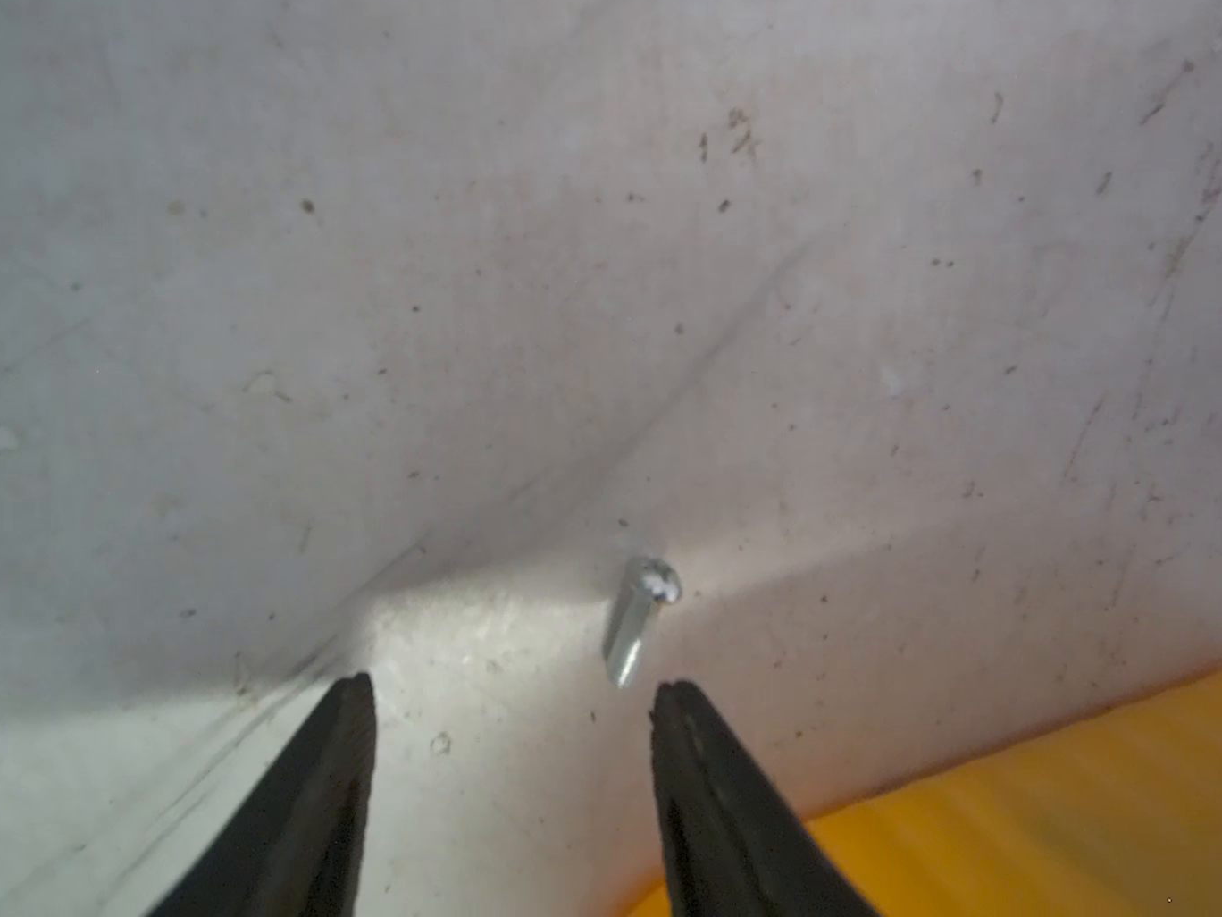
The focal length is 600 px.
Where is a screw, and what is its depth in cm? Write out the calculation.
Location: (647, 584)
Edge pixels: (605, 662), (664, 562)
Span in pixels = √((664 − 605)² + (662 − 562)²) = 116 px
Actual span ≈ 2.1 cm
Distance from the camera = focal length × actual span / span in pixels = 600 × 2.1 / 116 = 10.9 cm
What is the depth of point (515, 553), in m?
0.10
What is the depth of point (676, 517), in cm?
10.8
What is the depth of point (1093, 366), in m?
0.12
